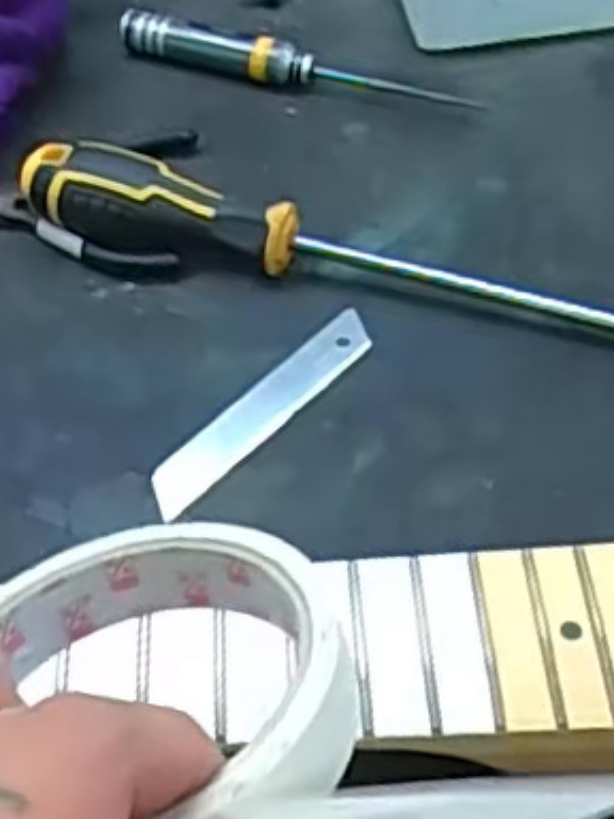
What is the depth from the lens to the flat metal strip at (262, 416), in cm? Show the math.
Opposite edges: (156, 501), (364, 323)
Physical size parallel to the image plane ≈ 9.3 cm
Apparent size = sqrt((364 - 156)^2 + (501 - 323)^2) = 274 px
Focal length ≈ 1240 px
Depth = focal length * physical size / apparent size = 1240 * 9.3 / 274 = 42.1 cm
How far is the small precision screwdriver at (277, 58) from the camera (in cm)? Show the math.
Opposite edges: (118, 28), (481, 108)
Physical size parallel to the image plane ≈ 15.9 cm
Apparent size = sqrt((481 - 118)^2 + (108 - 28)^2) = 372 px
Depth = focal length * physical size / apparent size = 1240 * 15.9 / 372 = 53.0 cm
